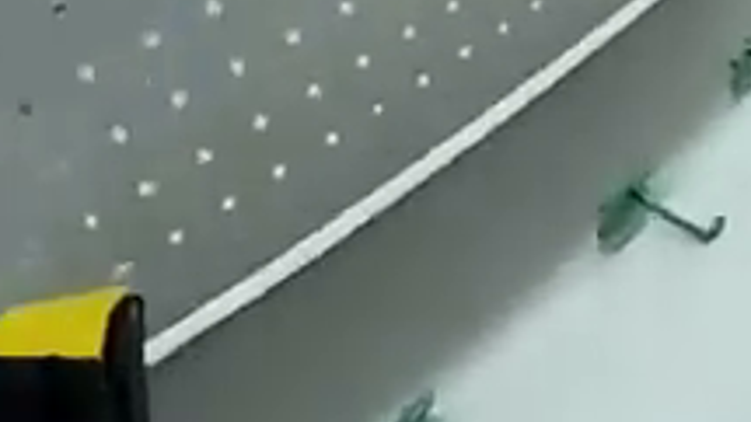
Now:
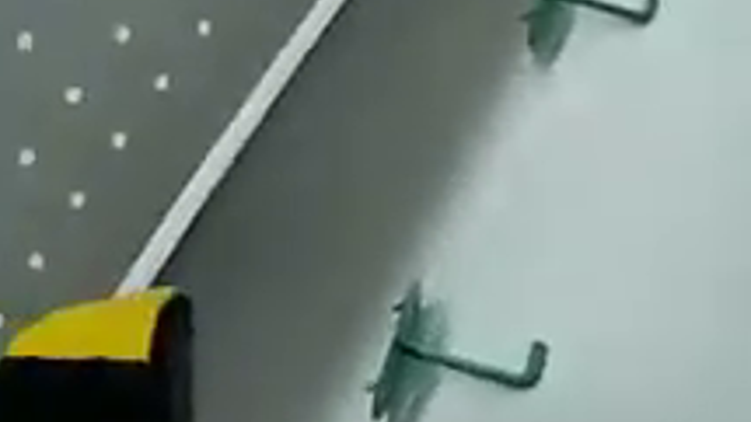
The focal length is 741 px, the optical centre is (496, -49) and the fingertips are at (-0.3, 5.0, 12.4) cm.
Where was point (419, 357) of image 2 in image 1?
out of view
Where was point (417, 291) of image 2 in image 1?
[429, 399]
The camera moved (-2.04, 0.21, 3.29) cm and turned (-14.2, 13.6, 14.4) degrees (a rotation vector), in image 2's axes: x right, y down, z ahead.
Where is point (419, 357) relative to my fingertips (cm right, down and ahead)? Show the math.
Match in image 1: out of view, so can't triangulate
Depth by eye ~ 19.4 cm
Right of the camera ~ -2.3 cm
Down from the camera ~ 12.0 cm
Offset = (right, down, depth) - fingertips = (-2.3, 12.0, 19.4) - (-0.3, 5.0, 12.4) = (-2.0, 7.0, 7.0) cm
Between the fingers? no
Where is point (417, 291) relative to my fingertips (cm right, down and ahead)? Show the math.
Match in image 1: (429, 399)
Lens distortion: too large to triangulate
Depth by eye ~ 20.4 cm
Right of the camera ~ -2.4 cm
Down from the camera ~ 10.2 cm
Offset = (right, down, depth) - fingertips = (-2.4, 10.2, 20.4) - (-0.3, 5.0, 12.4) = (-2.1, 5.2, 8.0) cm
Between the fingers? no
